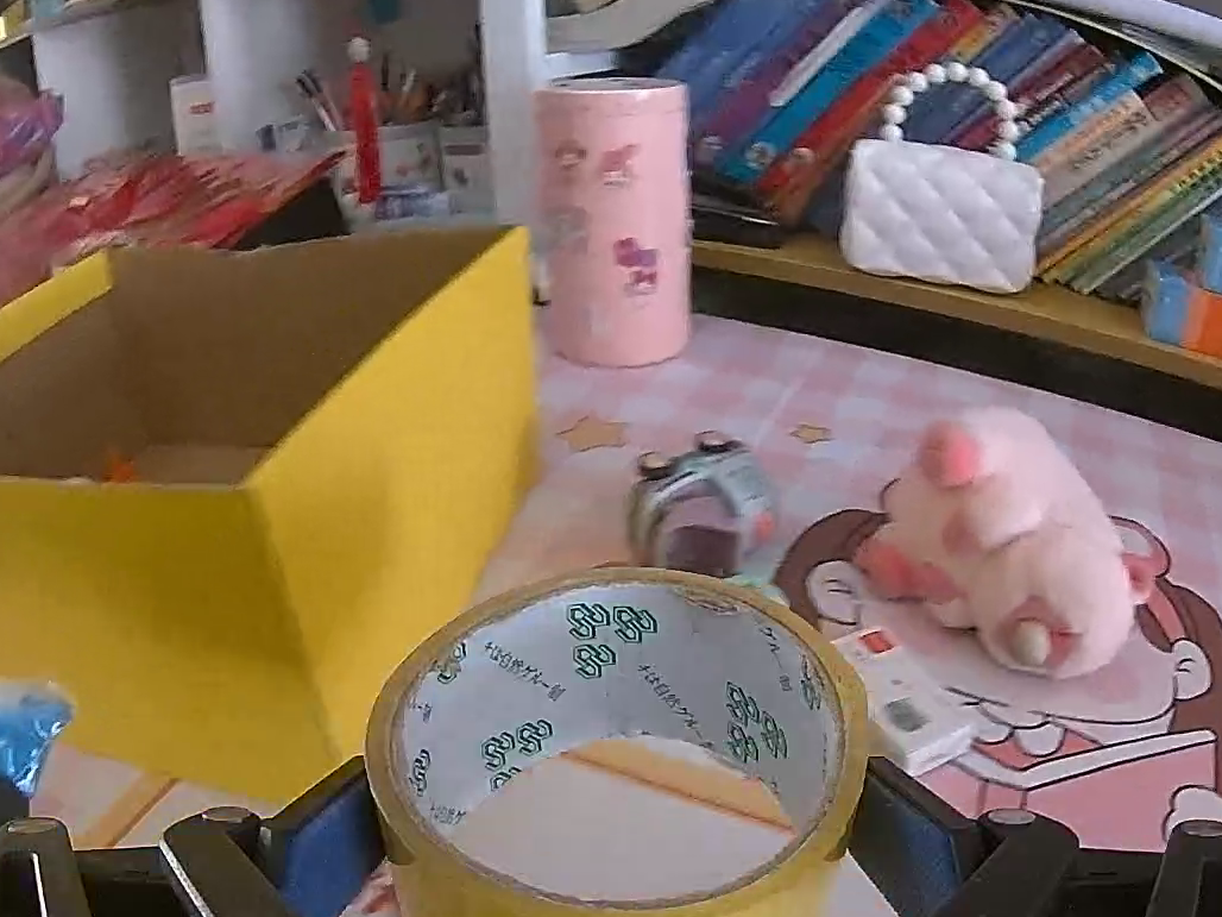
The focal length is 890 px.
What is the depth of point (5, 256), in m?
0.642
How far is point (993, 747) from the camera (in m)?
0.268
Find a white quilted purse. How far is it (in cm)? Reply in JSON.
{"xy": [927, 212], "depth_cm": 48.6}
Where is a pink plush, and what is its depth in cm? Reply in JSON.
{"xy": [993, 534], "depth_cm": 27.6}
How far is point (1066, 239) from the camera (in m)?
0.499
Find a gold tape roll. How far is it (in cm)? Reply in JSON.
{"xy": [571, 663], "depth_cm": 16.0}
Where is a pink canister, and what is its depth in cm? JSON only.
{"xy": [617, 233], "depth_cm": 45.7}
